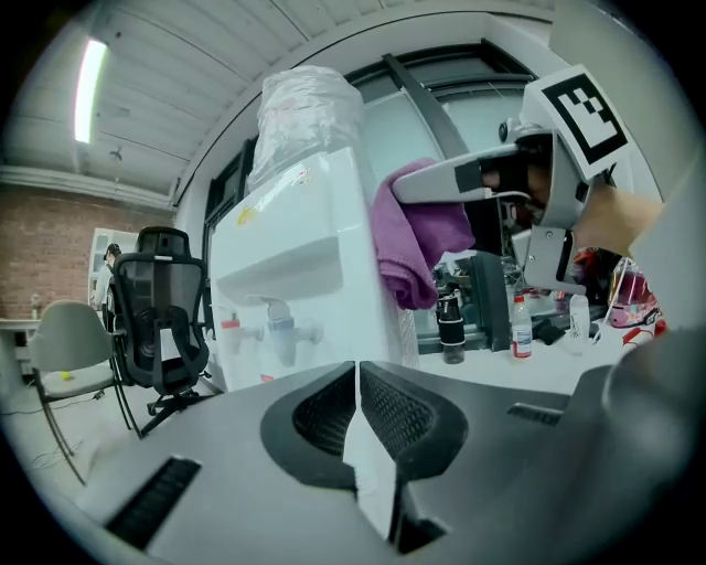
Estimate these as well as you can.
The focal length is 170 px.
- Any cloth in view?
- yes
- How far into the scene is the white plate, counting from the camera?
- This image doesn't seem to have a white plate in it.
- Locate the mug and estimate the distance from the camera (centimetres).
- No mug in view, so I can't say.
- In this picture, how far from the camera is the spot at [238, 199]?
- About 125.0cm from the camera.
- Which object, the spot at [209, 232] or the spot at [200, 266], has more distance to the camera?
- The spot at [209, 232], by depth.
